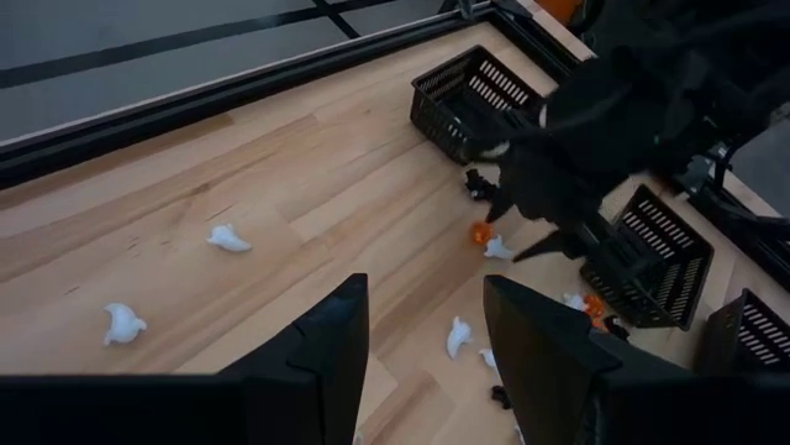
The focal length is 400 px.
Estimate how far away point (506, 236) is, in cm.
43.4
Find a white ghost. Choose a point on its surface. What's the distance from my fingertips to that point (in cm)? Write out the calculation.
Where the fingertips would meet: pixel (434, 296), depth ~ 11.0 cm
White ghost: pixel (127, 325), depth ~ 26.3 cm
Forward = object depth - fingertip depth = 26.3 - 11.0 = 15.3 cm
Right of the fingertips ~ -18.9 cm
Down from the fingertips ~ 4.7 cm
Distance = sqrt(forward**2 + right**2 + down**2) = sqrt(15.3**2 + (-18.9)**2 + 4.7**2) = 24.8 cm
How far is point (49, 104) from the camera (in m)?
1.24
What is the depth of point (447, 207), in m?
0.43
